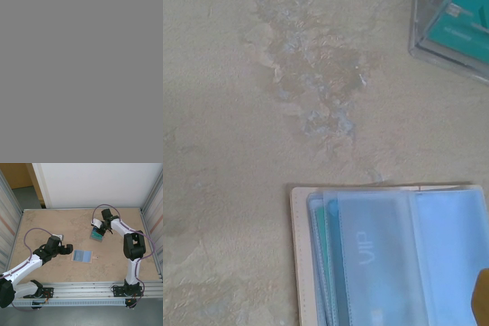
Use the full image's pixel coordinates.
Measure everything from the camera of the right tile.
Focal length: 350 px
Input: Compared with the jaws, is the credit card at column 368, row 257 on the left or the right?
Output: Right.
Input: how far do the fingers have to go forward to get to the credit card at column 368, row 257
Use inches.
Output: 4.2 inches.
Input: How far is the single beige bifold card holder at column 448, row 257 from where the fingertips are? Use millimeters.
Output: 191 millimeters.
